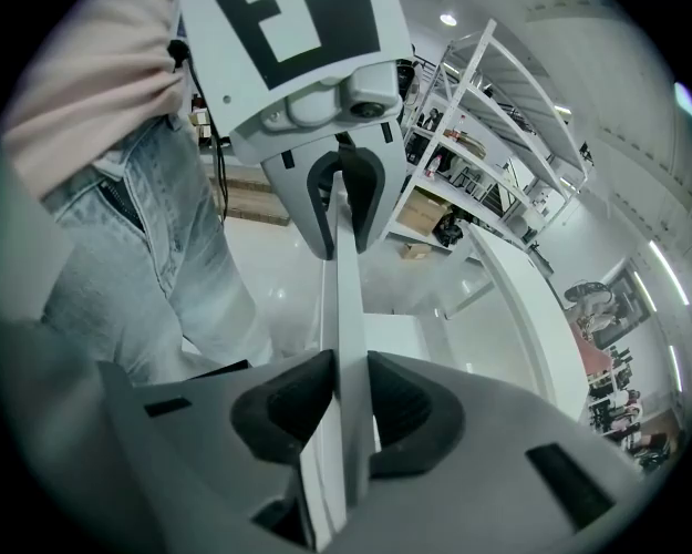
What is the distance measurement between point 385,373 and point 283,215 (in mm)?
1445

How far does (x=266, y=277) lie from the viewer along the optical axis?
3.451 ft

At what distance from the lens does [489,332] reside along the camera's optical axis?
1284 mm

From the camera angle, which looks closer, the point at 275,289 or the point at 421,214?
the point at 275,289

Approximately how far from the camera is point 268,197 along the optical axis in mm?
1380

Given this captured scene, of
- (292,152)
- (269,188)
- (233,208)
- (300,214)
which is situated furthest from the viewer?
(269,188)

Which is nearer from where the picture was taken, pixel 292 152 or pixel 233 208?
pixel 292 152

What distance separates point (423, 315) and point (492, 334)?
0.880 metres

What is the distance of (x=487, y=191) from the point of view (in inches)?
121.04

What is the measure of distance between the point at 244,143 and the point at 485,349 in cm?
183.9

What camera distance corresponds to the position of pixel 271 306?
0.957m

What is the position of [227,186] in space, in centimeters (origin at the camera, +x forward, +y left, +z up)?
(130.9, 117.5, 87.6)

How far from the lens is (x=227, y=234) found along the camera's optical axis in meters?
1.148

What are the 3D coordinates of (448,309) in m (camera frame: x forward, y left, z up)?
(1.317, -0.905, -0.296)

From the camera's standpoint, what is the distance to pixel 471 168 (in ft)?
10.398

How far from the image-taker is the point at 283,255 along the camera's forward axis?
1.190 m

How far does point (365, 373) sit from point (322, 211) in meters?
0.121

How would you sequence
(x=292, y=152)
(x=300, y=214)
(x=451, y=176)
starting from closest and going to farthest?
(x=292, y=152)
(x=300, y=214)
(x=451, y=176)

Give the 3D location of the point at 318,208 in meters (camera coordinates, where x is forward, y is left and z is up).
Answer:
(0.118, 0.021, 0.051)

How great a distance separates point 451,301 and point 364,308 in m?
0.884

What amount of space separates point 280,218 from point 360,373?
142.7 cm

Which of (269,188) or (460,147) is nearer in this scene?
(460,147)

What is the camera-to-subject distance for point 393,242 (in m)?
1.649
